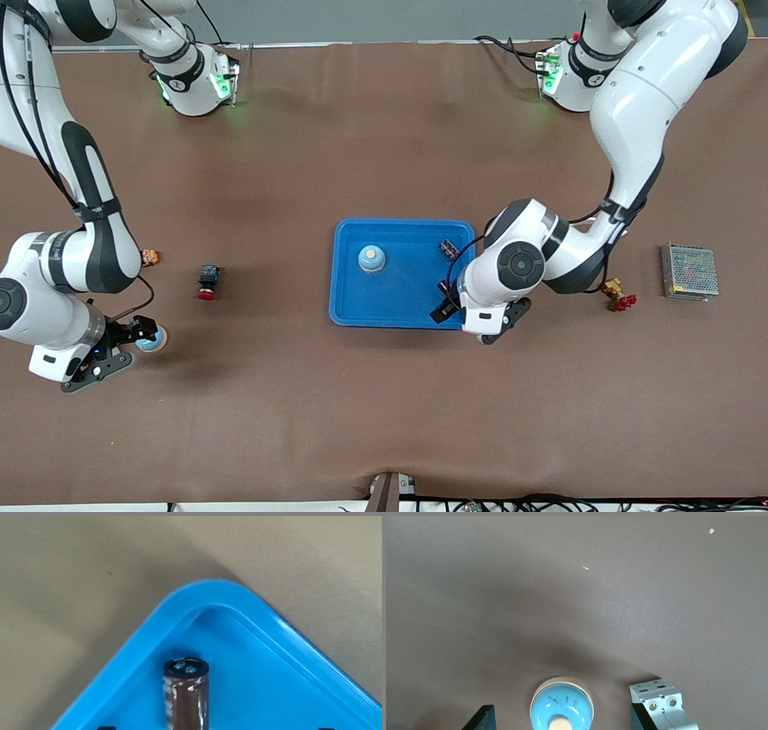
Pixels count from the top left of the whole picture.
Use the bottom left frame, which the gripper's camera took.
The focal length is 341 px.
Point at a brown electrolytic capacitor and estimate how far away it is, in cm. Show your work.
Position in the image: (186, 707)
Endpoints: (165, 708), (208, 708)
Apparent size = 208 - 165 = 43 px
Physical size ≈ 2.7 cm
Distance from the camera = focal length × physical size / apparent size = 341 × 2.7 / 43 = 21.4 cm
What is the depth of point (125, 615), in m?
0.219
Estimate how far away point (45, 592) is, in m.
0.213
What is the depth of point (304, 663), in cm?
20.2
